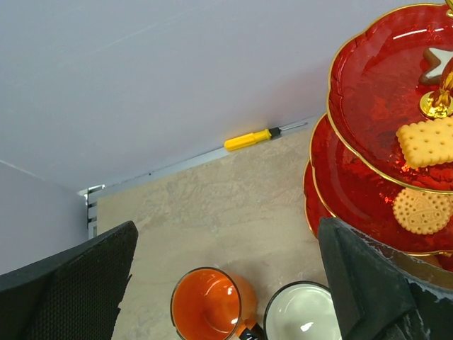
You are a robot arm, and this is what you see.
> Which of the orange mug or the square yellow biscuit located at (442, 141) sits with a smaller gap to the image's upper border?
the square yellow biscuit
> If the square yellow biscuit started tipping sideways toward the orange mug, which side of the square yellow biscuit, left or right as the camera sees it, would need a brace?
left
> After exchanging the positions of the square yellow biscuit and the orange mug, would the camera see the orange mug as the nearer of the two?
yes
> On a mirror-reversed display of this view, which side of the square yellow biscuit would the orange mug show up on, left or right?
right
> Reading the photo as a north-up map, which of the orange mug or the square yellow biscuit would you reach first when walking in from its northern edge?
the square yellow biscuit
